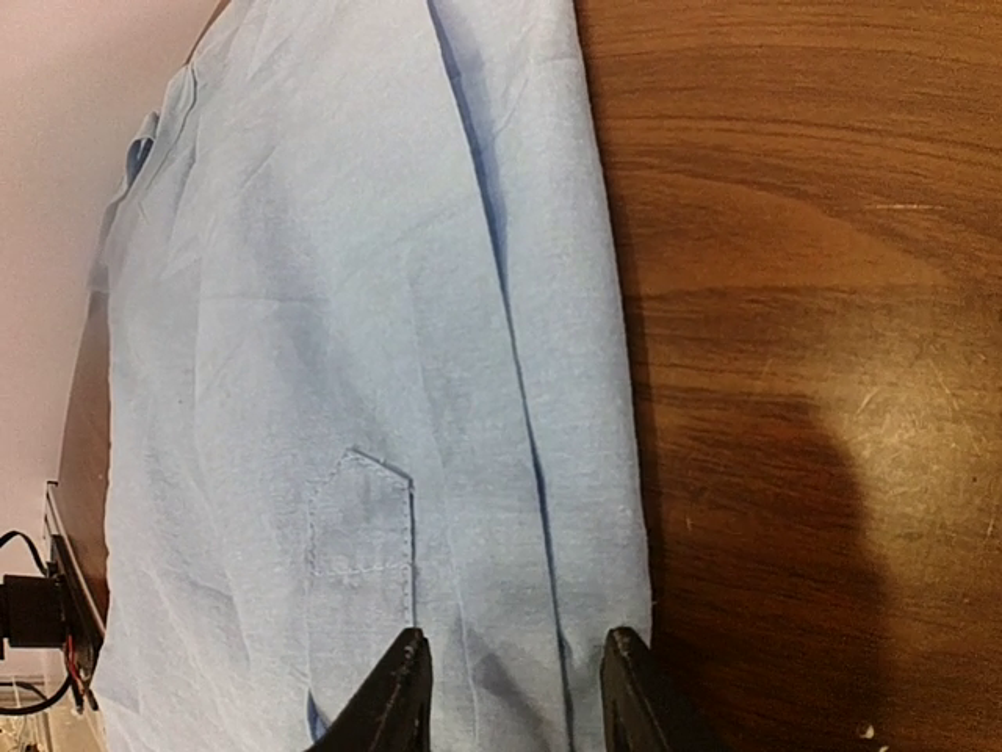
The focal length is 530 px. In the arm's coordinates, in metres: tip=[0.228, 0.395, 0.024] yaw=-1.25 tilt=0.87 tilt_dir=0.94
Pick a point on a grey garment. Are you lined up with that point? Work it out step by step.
Grey garment: pixel (373, 423)
Where the gripper would land if lowered straight down: (532, 651)
Error right in the picture ≈ -0.043 m
Error up in the picture ≈ 0.050 m
Picture right, in the arm's axes = (cos(yaw), sin(yaw)) = (cos(-1.25), sin(-1.25)) = (0.315, -0.949)
Picture up, in the arm's axes = (-sin(yaw), cos(yaw)) = (0.949, 0.315)
Move = error right × picture right + error up × picture up = -0.043 × (0.315, -0.949) + 0.050 × (0.949, 0.315) = (0.034, 0.057) m
Goal = tip + move = (0.228, 0.395) + (0.034, 0.057) = (0.262, 0.452) m
Distance to move = √(0.034² + 0.057²) = 0.066 m
Lined up (within 0.02 m)? 0.066 ≥ 0.02, so no
